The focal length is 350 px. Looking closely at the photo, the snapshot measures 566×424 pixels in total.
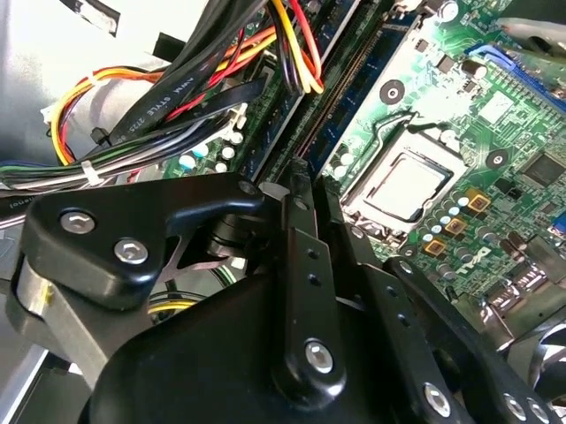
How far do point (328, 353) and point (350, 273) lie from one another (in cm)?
4.1

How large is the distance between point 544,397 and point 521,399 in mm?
146

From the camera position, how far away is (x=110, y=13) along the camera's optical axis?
0.335 ft

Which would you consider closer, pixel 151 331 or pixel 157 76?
pixel 151 331

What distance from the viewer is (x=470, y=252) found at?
0.225 meters

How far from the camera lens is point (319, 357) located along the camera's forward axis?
6.3 centimetres

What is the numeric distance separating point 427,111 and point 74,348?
0.170m

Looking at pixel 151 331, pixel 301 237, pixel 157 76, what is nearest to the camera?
pixel 151 331

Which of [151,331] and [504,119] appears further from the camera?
[504,119]

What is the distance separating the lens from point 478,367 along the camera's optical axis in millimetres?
86

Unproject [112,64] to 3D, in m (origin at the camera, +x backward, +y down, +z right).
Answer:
(-0.169, -0.071, -0.082)

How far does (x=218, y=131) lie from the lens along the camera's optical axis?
0.135 metres

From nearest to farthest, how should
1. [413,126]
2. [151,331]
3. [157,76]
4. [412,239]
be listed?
[151,331] → [157,76] → [413,126] → [412,239]

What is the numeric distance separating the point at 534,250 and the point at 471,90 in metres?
0.124

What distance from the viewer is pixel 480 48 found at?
0.141 metres

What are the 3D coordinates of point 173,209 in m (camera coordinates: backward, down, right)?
(-0.087, 0.000, -0.027)

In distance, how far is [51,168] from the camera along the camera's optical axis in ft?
0.344

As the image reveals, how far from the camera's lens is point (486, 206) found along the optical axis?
0.206 metres

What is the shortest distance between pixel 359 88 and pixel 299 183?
0.164 feet

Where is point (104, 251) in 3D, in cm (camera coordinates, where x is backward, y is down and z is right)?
(-6.7, 0.8, -3.4)

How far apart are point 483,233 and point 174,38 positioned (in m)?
0.204

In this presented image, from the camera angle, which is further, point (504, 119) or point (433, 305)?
point (504, 119)

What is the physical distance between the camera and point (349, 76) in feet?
0.509
